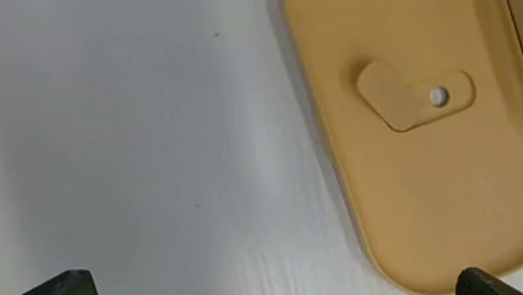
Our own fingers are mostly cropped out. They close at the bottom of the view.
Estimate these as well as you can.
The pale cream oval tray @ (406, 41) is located 19 centimeters from the end effector's fingertips.
